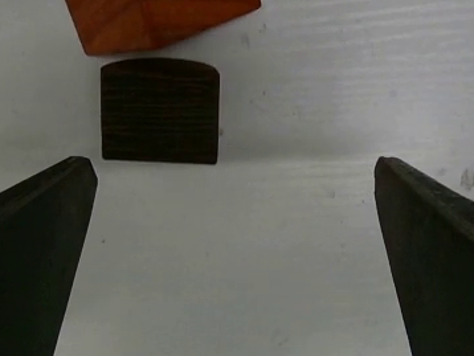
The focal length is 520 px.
Query: Would the centre of the photo get closer to the dark block at (x=158, y=102) if the dark block at (x=158, y=102) were nudged slightly leftward?
1. no
2. yes
Result: 1
Query: If arms enter from the left and right edges of the photo and the nearer arm always does the grasp, should the right arm take the dark block at (x=158, y=102)?
1. no
2. yes
Result: 1
